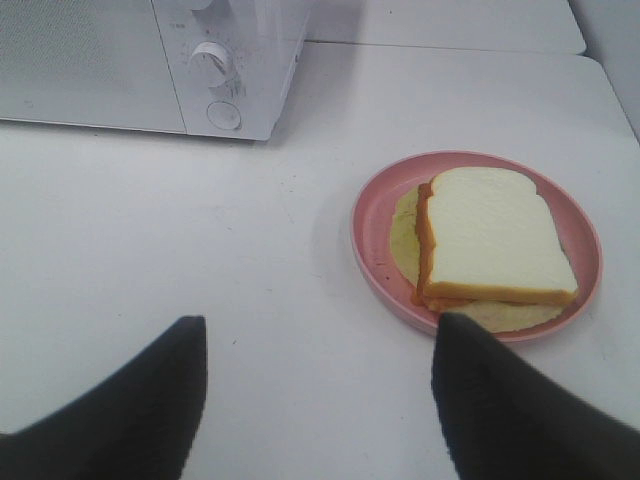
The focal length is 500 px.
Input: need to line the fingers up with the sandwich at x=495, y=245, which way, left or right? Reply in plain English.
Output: Horizontally, the sandwich at x=495, y=245 is offset from the gripper to the right.
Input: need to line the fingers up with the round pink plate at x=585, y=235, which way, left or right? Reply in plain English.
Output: Horizontally, the round pink plate at x=585, y=235 is offset from the gripper to the right.
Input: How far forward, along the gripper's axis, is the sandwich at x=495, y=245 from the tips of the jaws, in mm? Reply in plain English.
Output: In the gripper's forward direction, the gap from the tips to the sandwich at x=495, y=245 measures 255 mm.
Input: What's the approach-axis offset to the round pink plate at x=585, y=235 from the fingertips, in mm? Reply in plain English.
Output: The round pink plate at x=585, y=235 lies ahead of the gripper tips, along the gripper axis, by 297 mm.
